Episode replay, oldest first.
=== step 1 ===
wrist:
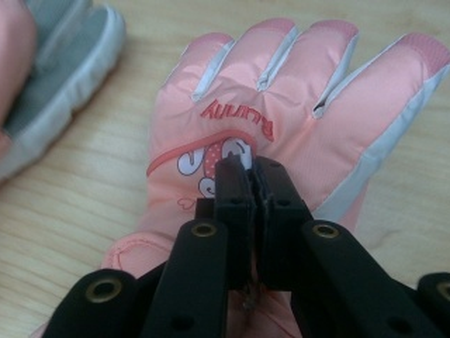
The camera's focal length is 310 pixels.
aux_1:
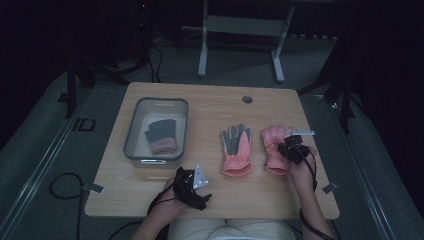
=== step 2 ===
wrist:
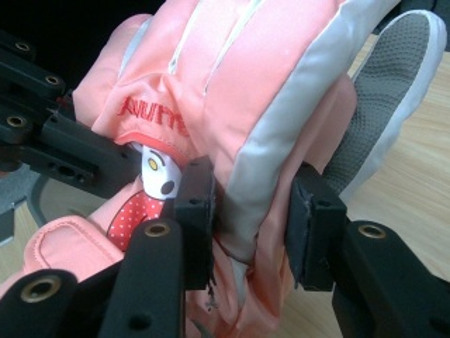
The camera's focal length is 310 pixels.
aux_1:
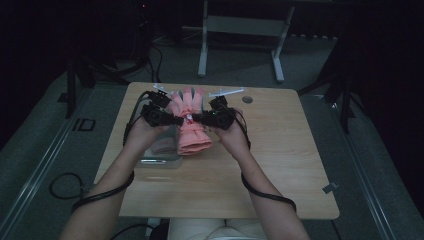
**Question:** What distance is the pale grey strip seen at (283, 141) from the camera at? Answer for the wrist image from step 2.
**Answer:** Approximately 8 cm.

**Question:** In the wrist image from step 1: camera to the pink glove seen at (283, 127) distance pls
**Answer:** Its depth is about 11 cm.

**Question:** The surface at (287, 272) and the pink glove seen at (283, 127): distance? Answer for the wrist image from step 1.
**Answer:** It's about 5 cm.

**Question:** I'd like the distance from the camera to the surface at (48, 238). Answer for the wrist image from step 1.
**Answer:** 14 cm or so.

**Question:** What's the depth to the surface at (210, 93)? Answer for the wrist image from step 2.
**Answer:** That's 9 cm.

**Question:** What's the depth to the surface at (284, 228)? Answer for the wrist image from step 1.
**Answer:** Maybe 8 cm.

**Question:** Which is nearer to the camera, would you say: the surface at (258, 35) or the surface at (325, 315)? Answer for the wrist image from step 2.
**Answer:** The surface at (258, 35), it seems.

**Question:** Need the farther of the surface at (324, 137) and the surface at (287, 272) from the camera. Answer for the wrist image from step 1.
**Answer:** That's the surface at (324, 137).

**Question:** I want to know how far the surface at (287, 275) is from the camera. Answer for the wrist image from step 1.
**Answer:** 8 cm or so.

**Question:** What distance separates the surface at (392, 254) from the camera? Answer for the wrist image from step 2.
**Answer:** Somewhere near 6 cm.

